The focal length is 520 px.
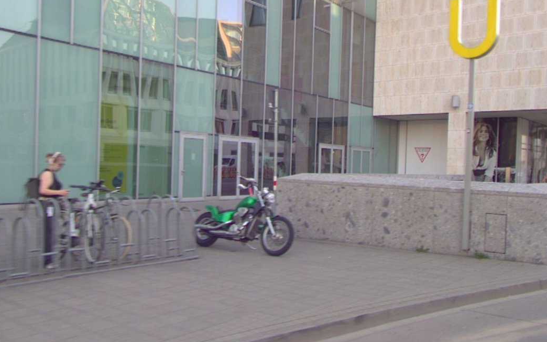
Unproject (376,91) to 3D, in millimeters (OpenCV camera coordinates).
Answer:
(5625, -4228, 29168)

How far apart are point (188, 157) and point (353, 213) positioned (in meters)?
9.10

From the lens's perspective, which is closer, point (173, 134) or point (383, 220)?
point (383, 220)

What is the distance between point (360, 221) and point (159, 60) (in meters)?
9.78

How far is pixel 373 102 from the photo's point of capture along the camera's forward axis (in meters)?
29.3

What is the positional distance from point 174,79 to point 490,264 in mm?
12343

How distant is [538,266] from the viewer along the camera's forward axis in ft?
26.2

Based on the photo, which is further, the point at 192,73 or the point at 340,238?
the point at 192,73

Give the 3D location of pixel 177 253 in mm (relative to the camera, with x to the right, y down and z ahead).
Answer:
(-1578, 1294, 8441)

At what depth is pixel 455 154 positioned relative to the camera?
87.6ft

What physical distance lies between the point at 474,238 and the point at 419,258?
1181 mm

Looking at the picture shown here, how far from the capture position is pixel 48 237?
717 cm

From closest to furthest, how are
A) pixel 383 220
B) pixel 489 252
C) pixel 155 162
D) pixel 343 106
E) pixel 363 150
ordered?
pixel 489 252 → pixel 383 220 → pixel 155 162 → pixel 363 150 → pixel 343 106

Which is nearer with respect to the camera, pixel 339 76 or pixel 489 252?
pixel 489 252

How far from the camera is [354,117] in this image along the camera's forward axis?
27.5 m

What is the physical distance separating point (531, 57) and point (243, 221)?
804 inches

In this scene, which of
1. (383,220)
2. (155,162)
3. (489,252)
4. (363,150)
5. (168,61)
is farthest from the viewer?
(363,150)

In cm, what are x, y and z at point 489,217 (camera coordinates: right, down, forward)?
(356, 74, 901)

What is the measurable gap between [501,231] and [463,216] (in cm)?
61

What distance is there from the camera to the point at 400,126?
3182 centimetres

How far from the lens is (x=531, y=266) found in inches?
314

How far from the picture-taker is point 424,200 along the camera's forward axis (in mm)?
9671

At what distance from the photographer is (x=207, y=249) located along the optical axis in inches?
361
